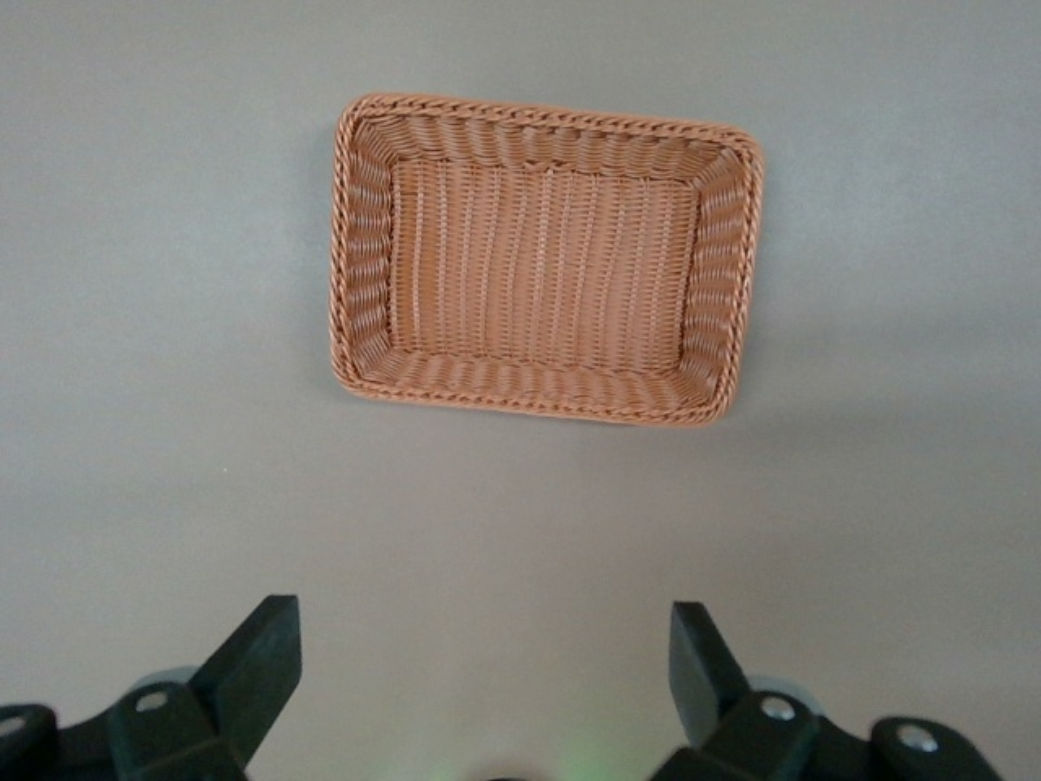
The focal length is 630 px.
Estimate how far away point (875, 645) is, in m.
0.580
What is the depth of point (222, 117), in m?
0.499
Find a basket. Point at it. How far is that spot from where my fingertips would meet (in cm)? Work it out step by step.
Where the fingertips would meet: at (485, 636), depth ≈ 16.4 cm
Basket: at (544, 261), depth ≈ 51.2 cm
Ahead = object depth − fingertip depth = 51.2 − 16.4 = 34.8 cm
Right of the fingertips ≈ 2.6 cm
Down from the fingertips ≈ -17.3 cm
Total distance = √(ahead² + right² + down²) = √(34.8² + 2.6² + (-17.3)²) = 38.9 cm
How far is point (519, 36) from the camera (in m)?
0.487
